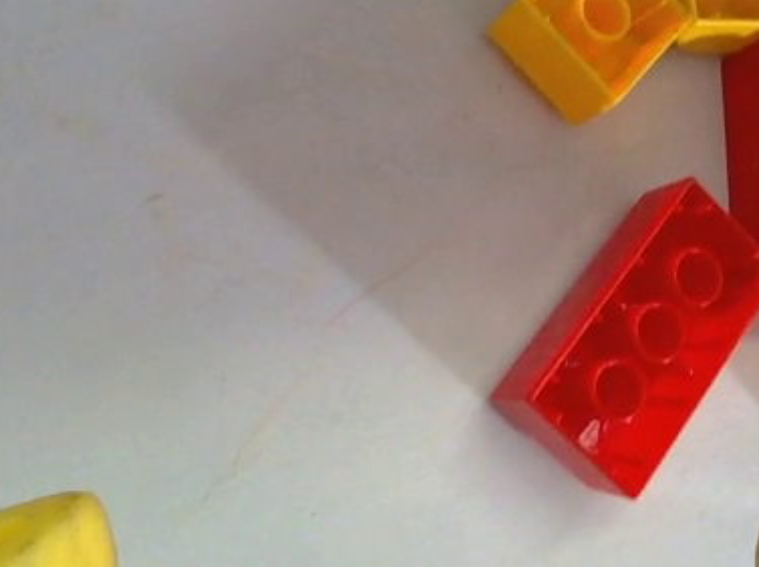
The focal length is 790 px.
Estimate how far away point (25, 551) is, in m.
0.076
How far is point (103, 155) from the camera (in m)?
0.158
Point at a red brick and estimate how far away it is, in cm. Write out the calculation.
Location: (643, 336)
Edges: (577, 283), (712, 385)
Size in pixels = √((712 - 577)² + (385 - 283)²) = 169 px
Real size ≈ 3.6 cm
Depth = focal length × real size / size in pixels = 790 × 3.6 / 169 = 16.8 cm
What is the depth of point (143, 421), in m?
0.153
